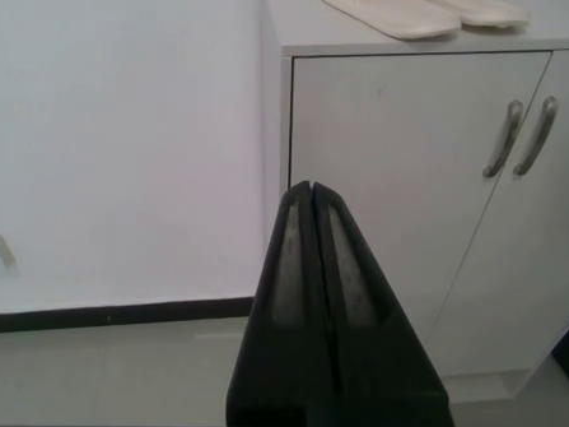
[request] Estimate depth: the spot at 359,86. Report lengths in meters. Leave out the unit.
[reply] 0.332
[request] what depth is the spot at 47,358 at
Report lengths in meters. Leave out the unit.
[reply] 0.756
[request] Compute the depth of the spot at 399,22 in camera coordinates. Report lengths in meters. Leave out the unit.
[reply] 0.310
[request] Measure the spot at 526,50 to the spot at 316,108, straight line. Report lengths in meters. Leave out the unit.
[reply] 0.178
